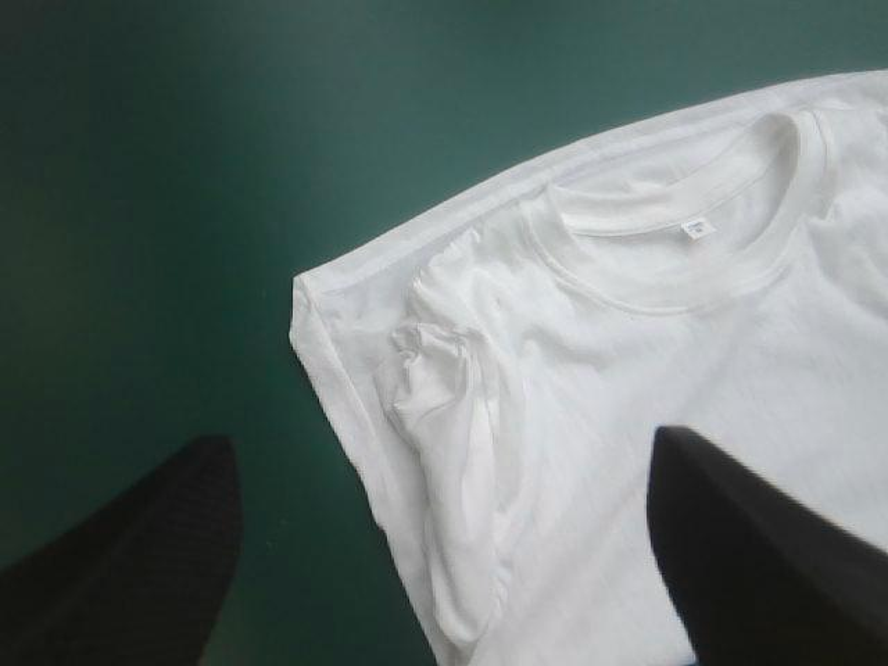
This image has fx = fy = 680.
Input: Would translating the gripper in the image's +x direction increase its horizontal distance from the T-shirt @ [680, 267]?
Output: No.
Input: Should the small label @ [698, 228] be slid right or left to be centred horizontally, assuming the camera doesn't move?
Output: Left.
